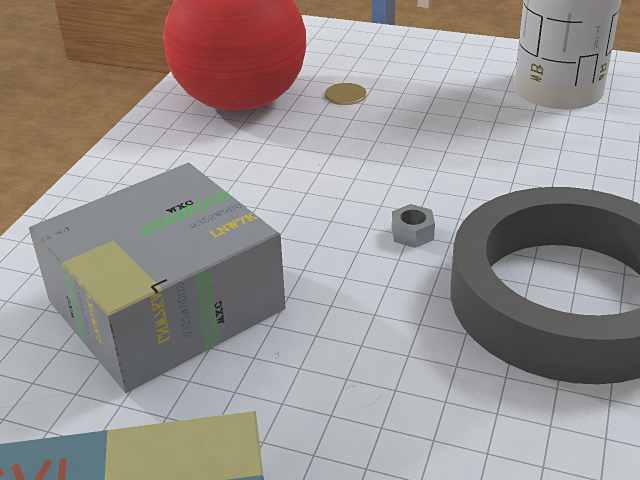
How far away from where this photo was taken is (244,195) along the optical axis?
45.9 centimetres

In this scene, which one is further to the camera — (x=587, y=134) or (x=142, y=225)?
(x=587, y=134)

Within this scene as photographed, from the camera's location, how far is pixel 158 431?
0.932ft

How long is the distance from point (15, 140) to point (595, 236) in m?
2.142

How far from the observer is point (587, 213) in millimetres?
405

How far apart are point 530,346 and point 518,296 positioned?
2.1cm

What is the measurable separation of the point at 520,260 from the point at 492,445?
0.112 metres

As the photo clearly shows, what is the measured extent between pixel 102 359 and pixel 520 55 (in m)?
0.309

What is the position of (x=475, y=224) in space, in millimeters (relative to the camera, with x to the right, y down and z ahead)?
(69, -7, 393)

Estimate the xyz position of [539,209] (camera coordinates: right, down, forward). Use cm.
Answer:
(10.0, -1.4, 40.5)

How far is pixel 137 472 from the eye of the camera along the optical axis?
27.1cm

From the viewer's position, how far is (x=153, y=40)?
2555 mm

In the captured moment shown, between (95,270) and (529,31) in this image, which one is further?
(529,31)

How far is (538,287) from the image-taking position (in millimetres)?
395

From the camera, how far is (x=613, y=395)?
0.343m

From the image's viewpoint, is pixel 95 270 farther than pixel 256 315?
No

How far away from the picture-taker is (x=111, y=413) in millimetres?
342
